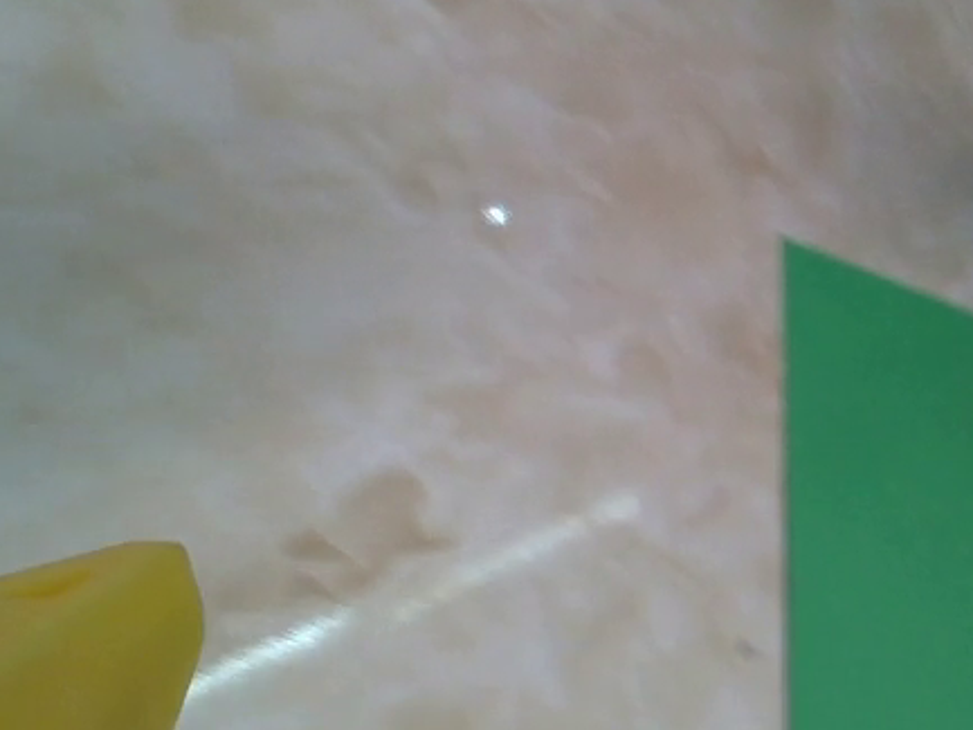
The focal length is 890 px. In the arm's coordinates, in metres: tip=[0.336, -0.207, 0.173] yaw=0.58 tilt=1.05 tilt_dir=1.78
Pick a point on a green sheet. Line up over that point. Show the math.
Green sheet: at (935, 425)
Spot straight below the gripper: (263, 666)
Error right in the image ≈ 0.249 m
Error up in the image ≈ 0.102 m
Image right, in the arm's axes = (cos(yaw), sin(yaw)) = (cos(0.58), sin(0.58)) = (0.836, 0.548)
Image up, in the arm's axes = (-sin(yaw), cos(yaw)) = (-0.548, 0.836)
Move = error right * image right + error up * image up = 0.249 * (0.836, 0.548) + 0.102 * (-0.548, 0.836) = (0.152, 0.222) m
Target = tip + move = (0.336, -0.207) + (0.152, 0.222) = (0.488, 0.015) m
Distance to move = sqrt(0.152^2 + 0.222^2) = 0.269 m
Lined up already (within 0.02 m)? 0.269 >= 0.02, so no
